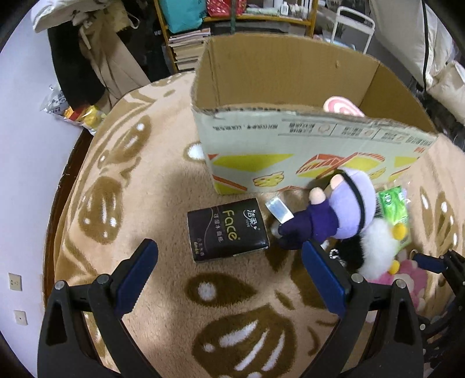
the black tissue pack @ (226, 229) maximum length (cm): 6
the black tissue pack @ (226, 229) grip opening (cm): 4
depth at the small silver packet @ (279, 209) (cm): 13
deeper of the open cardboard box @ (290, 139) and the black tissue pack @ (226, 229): black tissue pack
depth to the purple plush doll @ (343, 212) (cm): 12
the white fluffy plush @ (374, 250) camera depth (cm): 11
